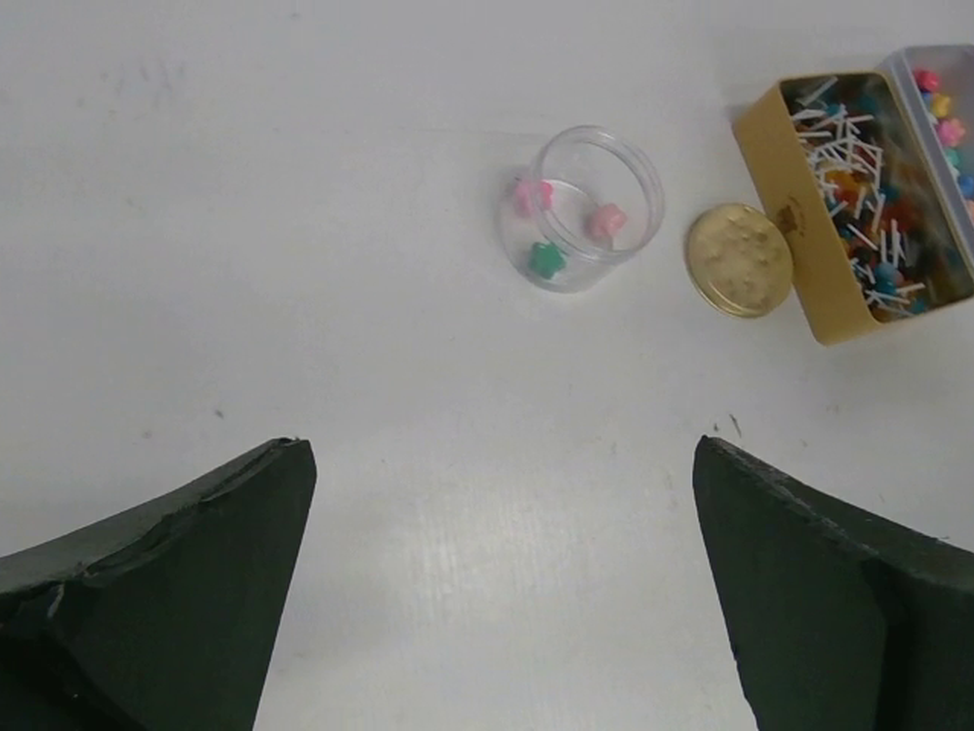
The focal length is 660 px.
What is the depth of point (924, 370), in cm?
50.8
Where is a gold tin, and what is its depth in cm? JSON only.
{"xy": [840, 319], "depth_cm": 45.7}
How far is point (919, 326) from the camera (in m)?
0.517
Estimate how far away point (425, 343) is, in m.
0.389
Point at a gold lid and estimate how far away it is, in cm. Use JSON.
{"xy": [737, 250], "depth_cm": 46.4}
